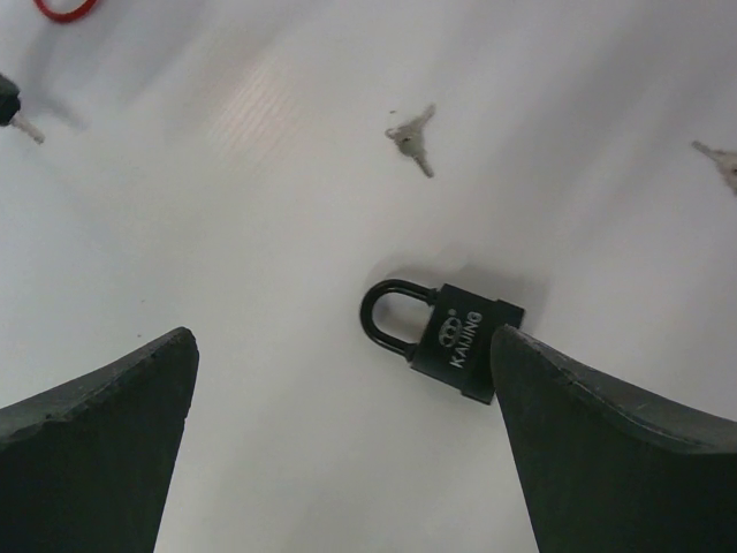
Between the point at x=342, y=39 and the point at x=586, y=342, the nearer to the camera turns out to be the point at x=586, y=342.
Between the point at x=67, y=453 and the point at x=0, y=27, the one closer to the camera is the point at x=67, y=453.
The distance from the camera to the point at x=24, y=475 is 0.068 metres.
Comparing the point at x=50, y=68 and the point at x=104, y=495, the more distant object is the point at x=50, y=68.
A straight line from the point at x=50, y=68 to the point at x=342, y=39 would be 0.221 metres long.
The segment joining the point at x=0, y=27 and the point at x=104, y=495 has a length of 0.433 metres.
